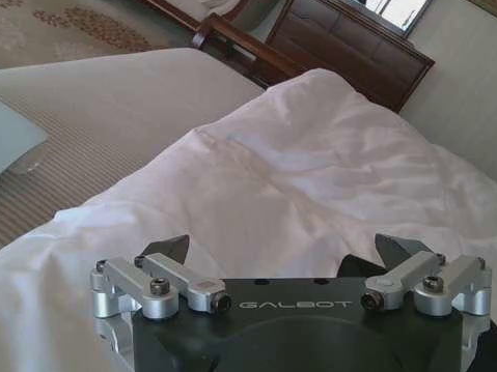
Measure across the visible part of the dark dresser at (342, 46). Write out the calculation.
Real size: about 112.5 cm
Edges: (282, 13), (415, 87)
Size in the image = sqrt((415 - 282)^2 + (87 - 13)^2) = 152 px
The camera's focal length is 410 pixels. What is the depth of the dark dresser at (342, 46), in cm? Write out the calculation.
Distance = focal length * real size / size in the image = 410 * 112.5 / 152 = 303.5 cm
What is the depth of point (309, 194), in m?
0.662
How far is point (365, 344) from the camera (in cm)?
11.1
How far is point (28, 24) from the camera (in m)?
2.120
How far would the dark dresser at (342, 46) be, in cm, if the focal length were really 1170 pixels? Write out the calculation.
Distance = focal length * real size / size in the image = 1170 * 112.5 / 152 = 866.0 cm
